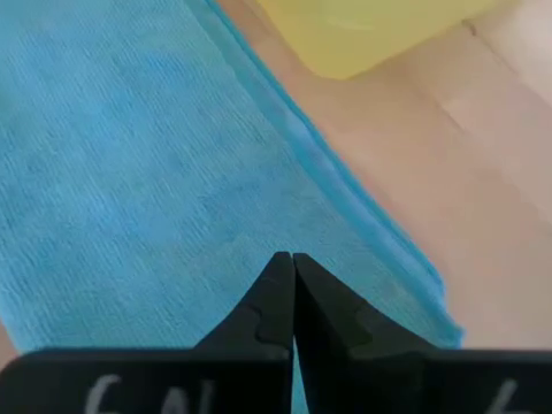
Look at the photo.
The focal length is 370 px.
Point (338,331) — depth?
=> 6.2 cm
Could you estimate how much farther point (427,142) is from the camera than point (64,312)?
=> 4.3 cm
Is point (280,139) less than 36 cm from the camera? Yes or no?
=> Yes
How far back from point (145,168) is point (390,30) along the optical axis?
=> 3.4 cm
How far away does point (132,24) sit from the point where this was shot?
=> 18.5 cm
